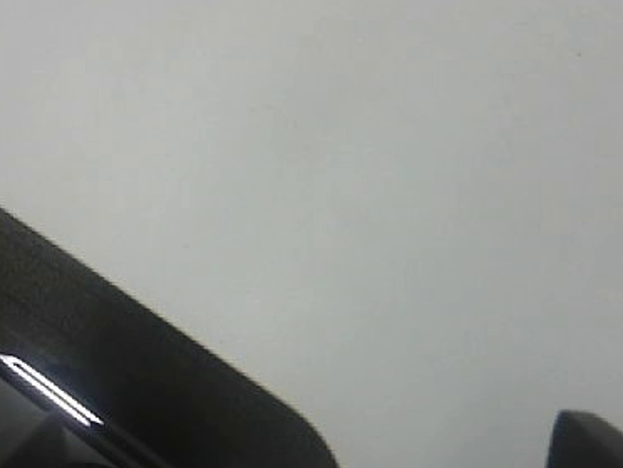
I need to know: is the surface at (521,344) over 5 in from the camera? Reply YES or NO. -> YES
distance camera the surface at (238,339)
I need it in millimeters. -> roughly 309 mm
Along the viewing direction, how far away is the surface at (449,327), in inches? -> roughly 11.7 in
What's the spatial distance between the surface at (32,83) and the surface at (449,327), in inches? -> roughly 7.6 in
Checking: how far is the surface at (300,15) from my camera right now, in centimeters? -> roughly 32.9 cm
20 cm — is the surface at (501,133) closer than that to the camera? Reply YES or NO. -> NO
